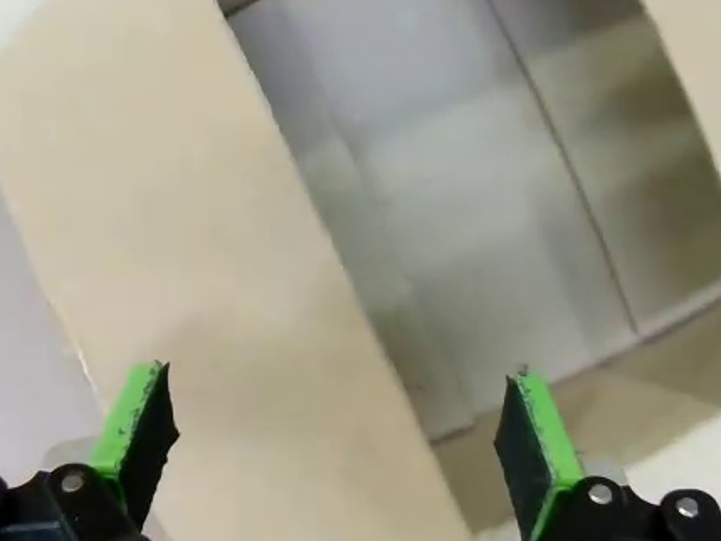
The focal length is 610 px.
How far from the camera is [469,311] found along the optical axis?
1.016 feet

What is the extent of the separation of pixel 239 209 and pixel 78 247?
7.2 cm

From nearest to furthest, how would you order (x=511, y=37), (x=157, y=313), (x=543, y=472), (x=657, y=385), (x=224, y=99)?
(x=543, y=472)
(x=224, y=99)
(x=157, y=313)
(x=657, y=385)
(x=511, y=37)

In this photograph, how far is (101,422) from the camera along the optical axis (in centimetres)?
33.6

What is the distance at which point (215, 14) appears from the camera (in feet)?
0.550

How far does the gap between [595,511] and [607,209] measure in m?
0.232

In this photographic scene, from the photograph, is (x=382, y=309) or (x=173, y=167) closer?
(x=173, y=167)

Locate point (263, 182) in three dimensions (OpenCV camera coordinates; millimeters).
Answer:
(-28, -26, 176)

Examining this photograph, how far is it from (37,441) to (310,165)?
247mm

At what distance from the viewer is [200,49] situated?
0.173 m

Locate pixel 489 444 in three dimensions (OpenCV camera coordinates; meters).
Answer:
(0.065, 0.085, 0.288)

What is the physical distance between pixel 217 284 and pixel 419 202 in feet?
0.467

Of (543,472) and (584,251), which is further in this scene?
(584,251)

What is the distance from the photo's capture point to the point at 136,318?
20.5 centimetres

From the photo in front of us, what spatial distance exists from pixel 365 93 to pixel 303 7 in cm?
5.7

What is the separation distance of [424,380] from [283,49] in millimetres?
185

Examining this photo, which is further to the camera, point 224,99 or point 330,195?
point 330,195

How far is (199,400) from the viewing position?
20.5 cm

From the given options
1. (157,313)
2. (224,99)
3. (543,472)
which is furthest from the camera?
(157,313)

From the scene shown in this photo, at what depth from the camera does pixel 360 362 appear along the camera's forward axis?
0.586 ft

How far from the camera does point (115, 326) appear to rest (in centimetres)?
20.9

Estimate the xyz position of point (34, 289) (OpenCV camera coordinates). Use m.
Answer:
(-0.194, 0.014, 0.329)

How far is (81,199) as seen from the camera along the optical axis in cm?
20.1
